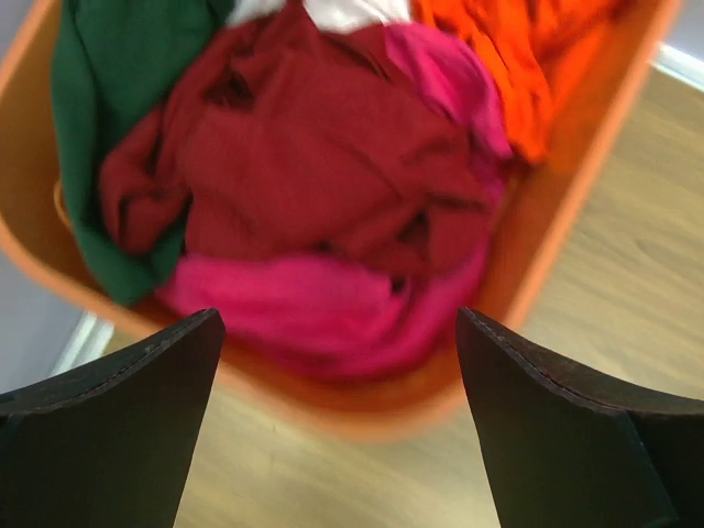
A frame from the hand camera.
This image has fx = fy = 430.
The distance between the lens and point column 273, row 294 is 0.209 m.
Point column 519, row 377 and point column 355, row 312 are 0.128 m apart.
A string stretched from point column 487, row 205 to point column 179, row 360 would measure 0.169 m.
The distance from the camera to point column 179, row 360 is 0.115 m.
